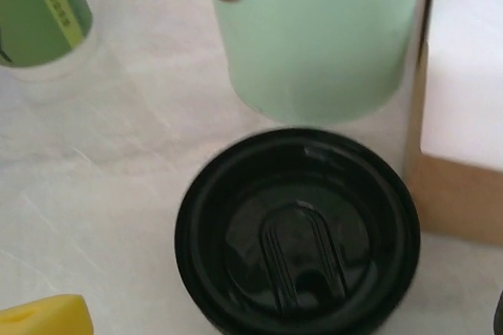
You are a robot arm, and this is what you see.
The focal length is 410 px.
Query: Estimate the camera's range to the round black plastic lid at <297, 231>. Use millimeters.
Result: 166
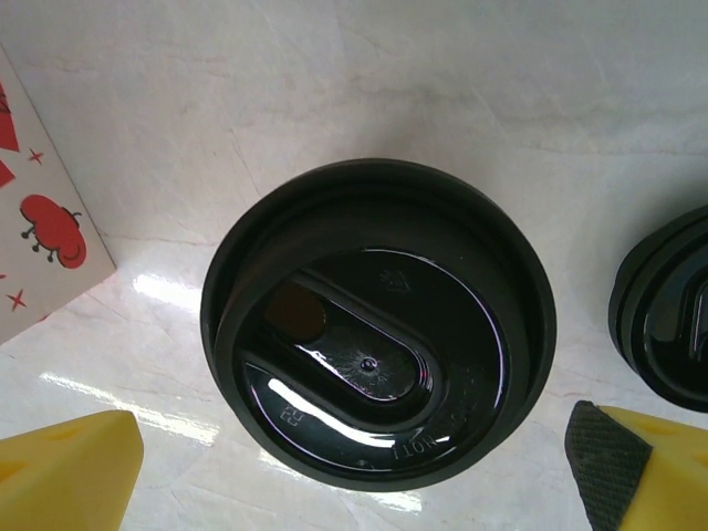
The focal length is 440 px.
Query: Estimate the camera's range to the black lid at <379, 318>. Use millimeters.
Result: 96
